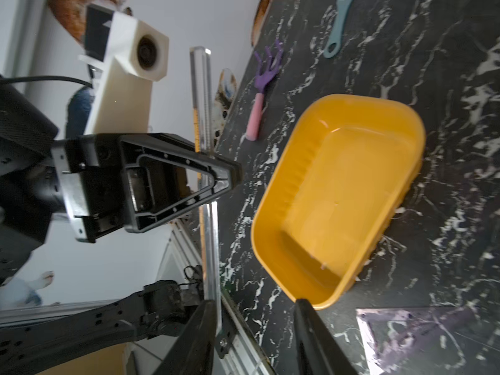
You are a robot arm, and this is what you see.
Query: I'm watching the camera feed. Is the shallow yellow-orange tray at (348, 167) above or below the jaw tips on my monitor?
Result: above
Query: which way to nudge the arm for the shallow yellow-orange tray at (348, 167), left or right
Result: right
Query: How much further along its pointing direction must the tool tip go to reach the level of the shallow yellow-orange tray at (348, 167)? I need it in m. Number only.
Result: 0.239
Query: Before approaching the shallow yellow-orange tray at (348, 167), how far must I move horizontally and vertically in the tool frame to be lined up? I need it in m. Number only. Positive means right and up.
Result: [0.140, -0.026]
